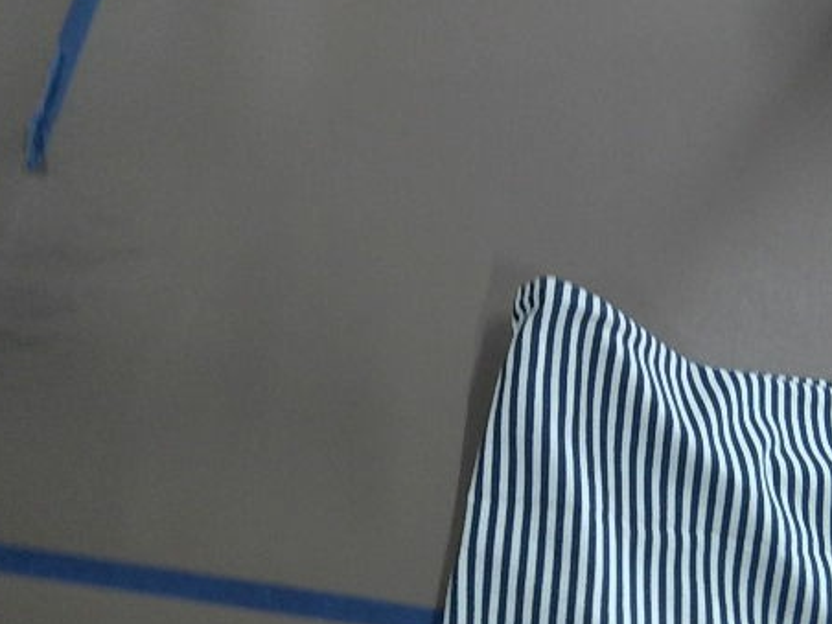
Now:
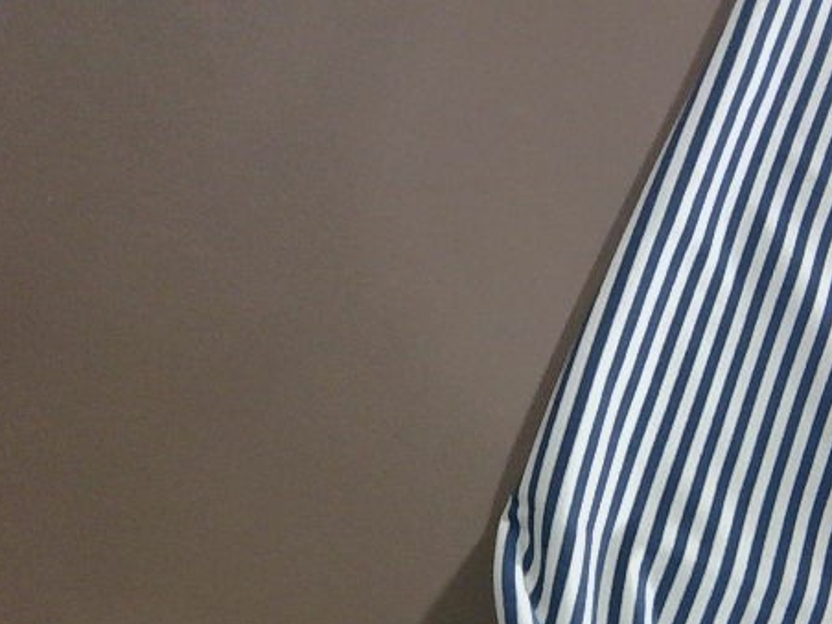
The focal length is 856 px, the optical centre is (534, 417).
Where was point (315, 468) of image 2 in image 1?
out of view
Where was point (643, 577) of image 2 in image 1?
out of view
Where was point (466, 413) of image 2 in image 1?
out of view
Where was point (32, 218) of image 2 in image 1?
out of view
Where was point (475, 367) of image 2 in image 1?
out of view
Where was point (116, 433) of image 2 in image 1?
out of view
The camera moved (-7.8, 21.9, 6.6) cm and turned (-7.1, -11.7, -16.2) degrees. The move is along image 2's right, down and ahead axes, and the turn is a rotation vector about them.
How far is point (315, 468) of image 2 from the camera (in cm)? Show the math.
In image 1: out of view, so can't triangulate
Estimated depth ≈ 21.7 cm
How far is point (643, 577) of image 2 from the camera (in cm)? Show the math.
In image 1: out of view, so can't triangulate
Estimated depth ≈ 21.6 cm
